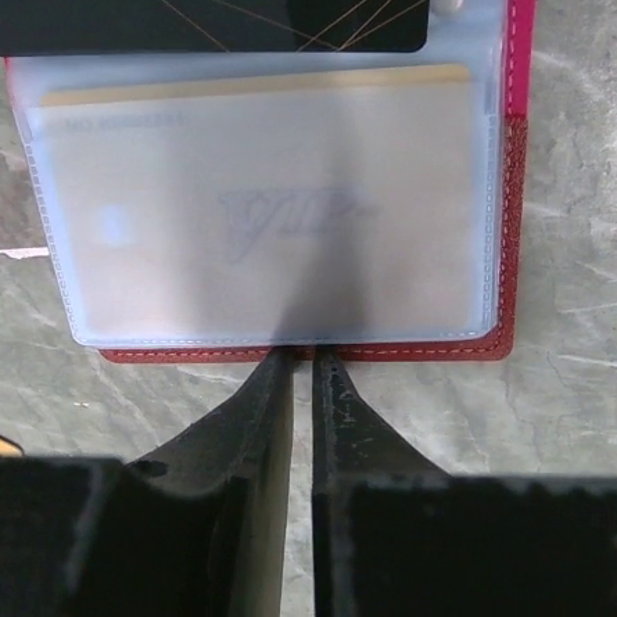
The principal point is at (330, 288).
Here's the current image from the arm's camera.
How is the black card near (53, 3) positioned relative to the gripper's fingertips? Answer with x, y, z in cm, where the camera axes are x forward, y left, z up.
(-4.5, 4.3, 6.7)
